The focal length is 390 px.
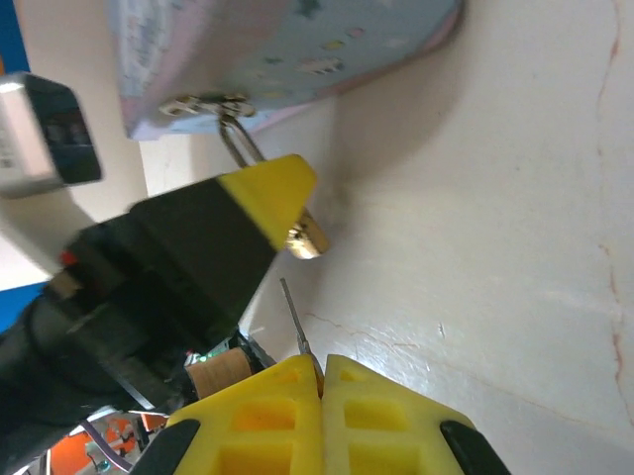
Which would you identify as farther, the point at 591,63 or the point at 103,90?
the point at 103,90

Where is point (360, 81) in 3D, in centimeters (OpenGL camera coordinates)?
(1.9, 6.3, -15.9)

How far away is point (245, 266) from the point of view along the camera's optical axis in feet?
0.47

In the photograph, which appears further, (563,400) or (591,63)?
(563,400)

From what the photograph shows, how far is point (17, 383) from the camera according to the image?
0.16 m

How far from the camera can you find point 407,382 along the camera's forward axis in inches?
6.96

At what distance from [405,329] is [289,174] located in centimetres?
8.4

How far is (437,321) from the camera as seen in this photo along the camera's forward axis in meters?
0.15

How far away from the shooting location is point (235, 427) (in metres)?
0.07

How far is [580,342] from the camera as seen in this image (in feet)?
0.36

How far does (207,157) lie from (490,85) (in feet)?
0.94

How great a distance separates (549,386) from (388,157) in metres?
0.10

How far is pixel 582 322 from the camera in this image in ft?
0.35

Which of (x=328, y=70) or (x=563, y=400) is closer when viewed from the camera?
(x=563, y=400)

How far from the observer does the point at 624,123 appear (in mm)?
90

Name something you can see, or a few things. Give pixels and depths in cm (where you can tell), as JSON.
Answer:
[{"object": "key", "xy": [294, 315]}, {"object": "little gold lock", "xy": [308, 238], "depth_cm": 17.6}]

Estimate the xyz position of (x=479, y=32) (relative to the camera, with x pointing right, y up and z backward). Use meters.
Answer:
(0.050, 0.061, -0.115)

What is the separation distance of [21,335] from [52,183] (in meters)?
0.07
